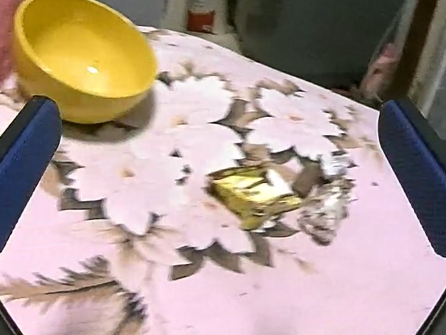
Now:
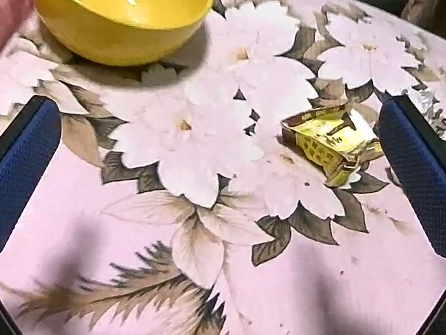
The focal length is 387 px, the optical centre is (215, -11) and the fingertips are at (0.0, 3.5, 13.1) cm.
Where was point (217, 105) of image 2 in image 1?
[156, 160]
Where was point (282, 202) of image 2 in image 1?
[201, 237]
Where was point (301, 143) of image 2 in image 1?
[222, 194]
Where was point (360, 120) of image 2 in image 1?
[277, 178]
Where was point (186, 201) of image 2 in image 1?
[123, 229]
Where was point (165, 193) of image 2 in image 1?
[107, 222]
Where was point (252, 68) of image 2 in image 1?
[188, 132]
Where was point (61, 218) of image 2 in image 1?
[26, 231]
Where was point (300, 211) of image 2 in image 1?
[215, 245]
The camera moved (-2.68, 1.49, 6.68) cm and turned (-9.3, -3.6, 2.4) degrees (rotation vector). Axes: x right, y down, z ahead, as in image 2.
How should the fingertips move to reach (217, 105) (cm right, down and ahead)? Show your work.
Same point in image 1: (156, 160)
Lens distortion: too large to triangulate
Depth by eye: about 26.3 cm
Right of the camera: about 0.1 cm
Down from the camera: about 8.1 cm
Offset = (right, down, depth) - fingertips = (0.1, 8.1, 26.3) - (0.0, 3.5, 13.1) = (0.1, 4.6, 13.2) cm
Between the fingers? no
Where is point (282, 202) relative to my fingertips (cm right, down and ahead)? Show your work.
Same point in image 1: (201, 237)
Lens distortion: too large to triangulate
Depth by eye: about 19.9 cm
Right of the camera: about 3.9 cm
Down from the camera: about 12.4 cm
Offset = (right, down, depth) - fingertips = (3.9, 12.4, 19.9) - (0.0, 3.5, 13.1) = (3.9, 8.9, 6.8) cm
Between the fingers? no
